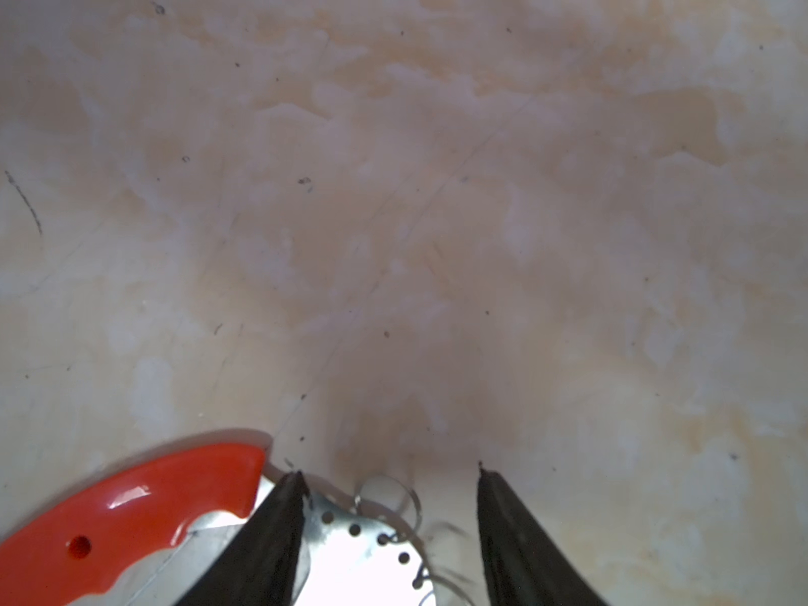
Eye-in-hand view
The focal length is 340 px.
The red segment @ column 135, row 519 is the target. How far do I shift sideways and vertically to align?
8.1 centimetres to the left / 1.9 centimetres down
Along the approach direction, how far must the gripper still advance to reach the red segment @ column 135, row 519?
0.7 centimetres
